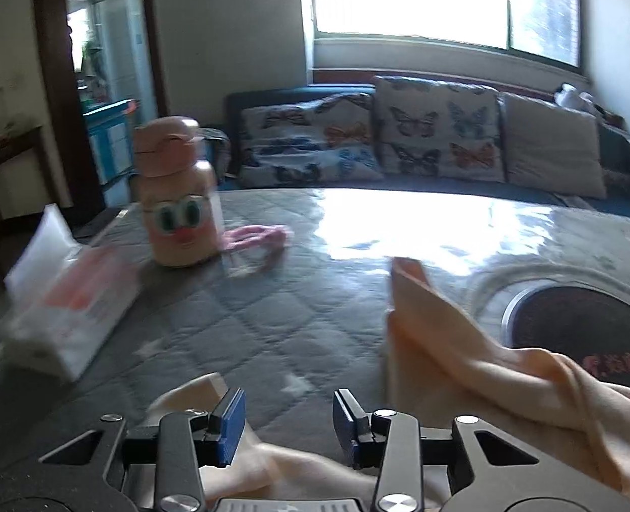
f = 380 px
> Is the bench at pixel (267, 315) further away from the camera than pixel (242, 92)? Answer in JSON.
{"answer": false}
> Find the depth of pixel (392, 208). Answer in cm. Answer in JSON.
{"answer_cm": 51.1}
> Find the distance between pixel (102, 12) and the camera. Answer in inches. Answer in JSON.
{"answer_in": 116.1}
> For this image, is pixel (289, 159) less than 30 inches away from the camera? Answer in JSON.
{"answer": false}
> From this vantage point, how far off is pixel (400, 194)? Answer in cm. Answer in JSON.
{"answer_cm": 55.7}
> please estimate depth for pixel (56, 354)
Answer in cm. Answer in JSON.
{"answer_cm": 23.0}
